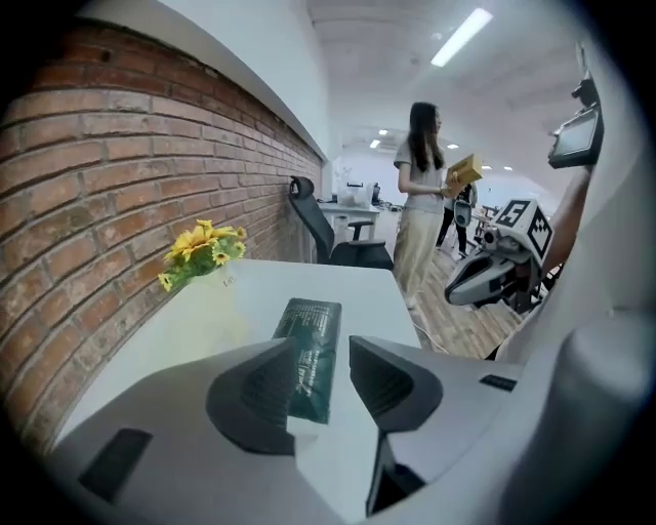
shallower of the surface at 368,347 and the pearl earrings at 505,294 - Pearl earrings not visible.
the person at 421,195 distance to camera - 887 mm.
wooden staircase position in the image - Wooden staircase not found.
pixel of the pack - 310,349
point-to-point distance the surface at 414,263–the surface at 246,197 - 1145 mm.
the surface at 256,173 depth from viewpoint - 681 mm.
